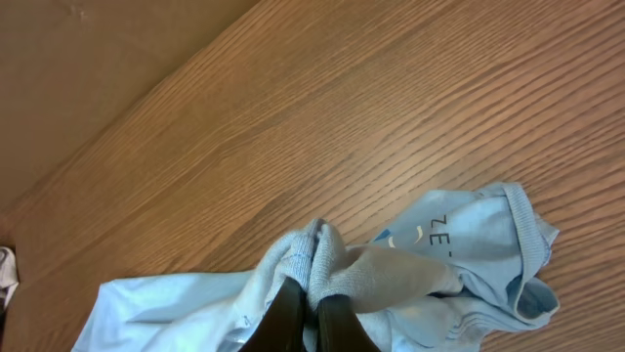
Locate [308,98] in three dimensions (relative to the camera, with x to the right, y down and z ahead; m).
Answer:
(-0.002, -0.090, 0.376)

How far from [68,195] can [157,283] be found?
25.4 centimetres

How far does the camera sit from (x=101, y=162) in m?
0.500

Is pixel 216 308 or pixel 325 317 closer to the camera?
pixel 325 317

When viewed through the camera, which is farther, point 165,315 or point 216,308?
point 165,315

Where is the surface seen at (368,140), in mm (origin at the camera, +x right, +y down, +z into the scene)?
(63, -37, 340)

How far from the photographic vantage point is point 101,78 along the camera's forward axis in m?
0.429

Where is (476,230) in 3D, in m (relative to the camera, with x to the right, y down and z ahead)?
(0.138, 0.046, 0.261)

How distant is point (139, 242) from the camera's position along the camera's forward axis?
0.443 metres

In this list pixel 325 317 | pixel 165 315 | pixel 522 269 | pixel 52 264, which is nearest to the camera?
pixel 325 317

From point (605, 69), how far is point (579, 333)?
8.67 inches

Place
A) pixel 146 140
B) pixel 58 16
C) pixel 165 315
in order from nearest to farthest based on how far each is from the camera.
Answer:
pixel 58 16 < pixel 165 315 < pixel 146 140

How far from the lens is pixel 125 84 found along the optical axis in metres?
0.459

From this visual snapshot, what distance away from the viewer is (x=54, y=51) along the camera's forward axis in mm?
366

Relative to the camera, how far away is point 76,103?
444 mm

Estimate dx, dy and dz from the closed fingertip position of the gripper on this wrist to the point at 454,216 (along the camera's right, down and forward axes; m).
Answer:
(0.124, 0.001, 0.175)

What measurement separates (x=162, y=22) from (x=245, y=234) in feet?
0.943

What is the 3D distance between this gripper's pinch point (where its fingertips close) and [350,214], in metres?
0.244

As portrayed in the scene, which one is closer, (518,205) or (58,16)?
(518,205)

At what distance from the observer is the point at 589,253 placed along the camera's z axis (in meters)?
0.255

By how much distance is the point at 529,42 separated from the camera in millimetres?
295

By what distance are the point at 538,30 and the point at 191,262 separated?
454mm

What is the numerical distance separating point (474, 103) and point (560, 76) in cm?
7.2

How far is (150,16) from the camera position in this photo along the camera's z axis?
38.5cm

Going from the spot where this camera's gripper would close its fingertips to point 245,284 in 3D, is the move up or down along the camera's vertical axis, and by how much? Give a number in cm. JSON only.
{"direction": "down", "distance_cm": 8.8}

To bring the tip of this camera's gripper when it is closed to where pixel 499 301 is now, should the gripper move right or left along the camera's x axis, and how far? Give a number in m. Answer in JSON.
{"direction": "right", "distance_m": 0.145}
